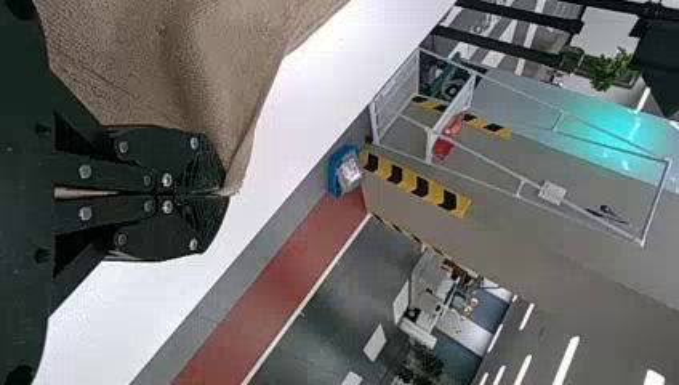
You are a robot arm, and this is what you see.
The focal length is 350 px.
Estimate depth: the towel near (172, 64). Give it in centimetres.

About 23.6 centimetres from the camera.

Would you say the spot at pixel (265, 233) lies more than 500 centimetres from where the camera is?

No.

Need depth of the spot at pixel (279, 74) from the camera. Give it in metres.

Around 0.327 metres.

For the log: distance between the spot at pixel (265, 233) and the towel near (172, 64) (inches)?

67.9 inches

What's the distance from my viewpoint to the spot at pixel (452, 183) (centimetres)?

212.7 centimetres or so.

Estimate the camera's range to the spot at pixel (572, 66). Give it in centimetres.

Approximately 911.1 centimetres.

